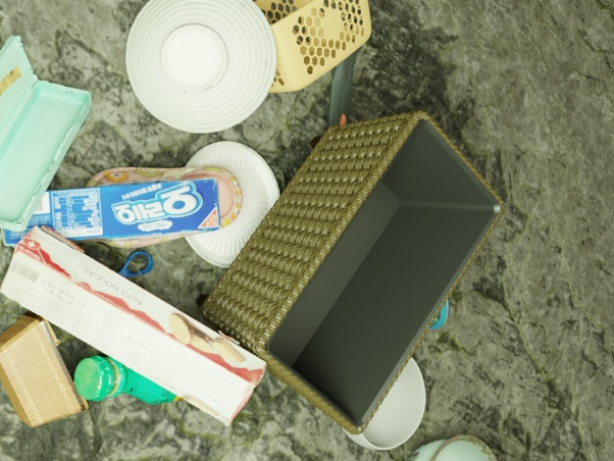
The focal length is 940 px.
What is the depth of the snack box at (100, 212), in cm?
98.9
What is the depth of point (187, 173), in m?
1.024
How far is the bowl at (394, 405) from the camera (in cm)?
123.3
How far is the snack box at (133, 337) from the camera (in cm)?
94.2
